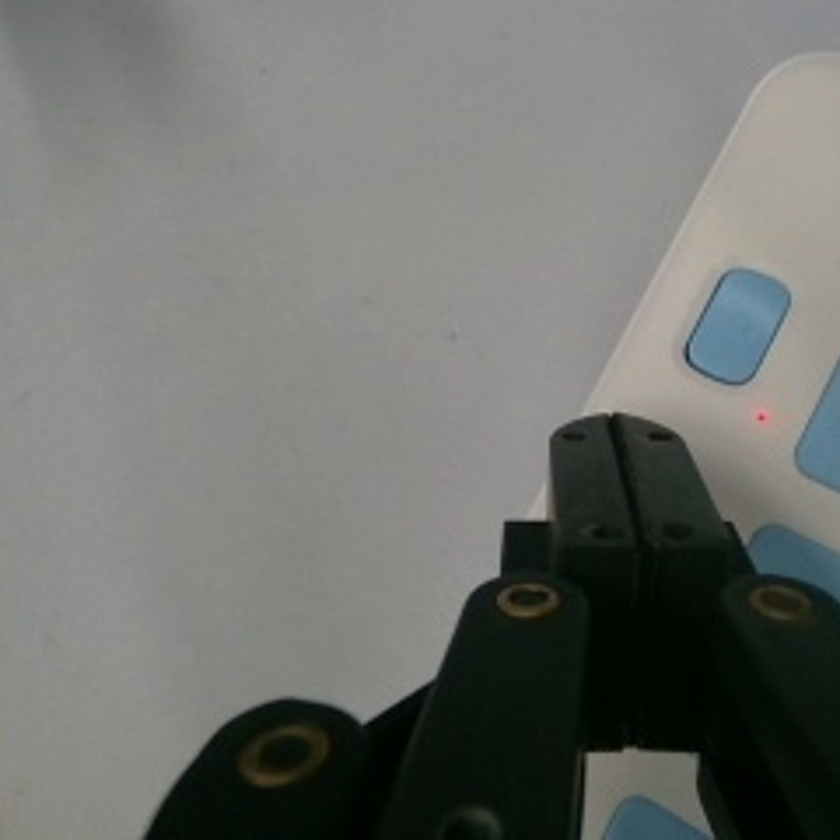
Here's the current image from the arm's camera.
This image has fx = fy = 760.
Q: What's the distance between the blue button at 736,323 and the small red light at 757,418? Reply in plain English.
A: The real-world distance between the blue button at 736,323 and the small red light at 757,418 is approximately 1.5 cm.
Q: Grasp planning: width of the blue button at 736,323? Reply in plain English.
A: The true width of the blue button at 736,323 is 1.2 cm.
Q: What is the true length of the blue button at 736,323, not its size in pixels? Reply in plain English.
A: The object referred to as the blue button at 736,323 is roughly 1.8 cm long.
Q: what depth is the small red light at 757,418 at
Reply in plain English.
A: The z-distance from the camera to the small red light at 757,418 is 11.3 cm.
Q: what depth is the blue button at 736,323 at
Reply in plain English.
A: The camera is separated from the blue button at 736,323 by 11.7 cm.
